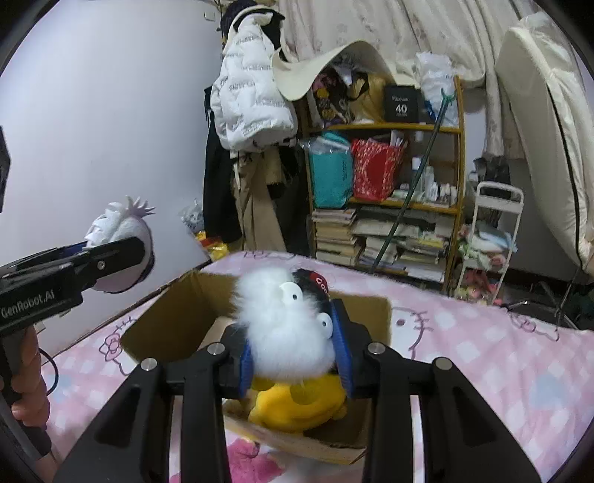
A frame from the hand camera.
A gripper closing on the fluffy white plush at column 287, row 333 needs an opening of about 3.1 centimetres.
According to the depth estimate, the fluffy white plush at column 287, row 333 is 8.5 centimetres from the camera.
